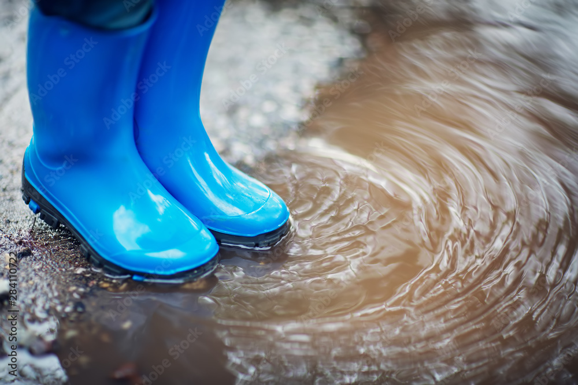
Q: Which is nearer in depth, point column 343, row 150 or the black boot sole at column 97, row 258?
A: The black boot sole at column 97, row 258.
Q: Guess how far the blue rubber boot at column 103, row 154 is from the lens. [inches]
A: About 25.1 in.
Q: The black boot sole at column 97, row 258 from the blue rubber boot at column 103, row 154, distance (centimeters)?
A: About 8.5 cm.
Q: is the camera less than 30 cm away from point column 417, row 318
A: No.
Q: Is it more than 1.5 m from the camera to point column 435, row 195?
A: No.
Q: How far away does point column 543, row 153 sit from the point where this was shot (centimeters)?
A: About 84.3 cm.
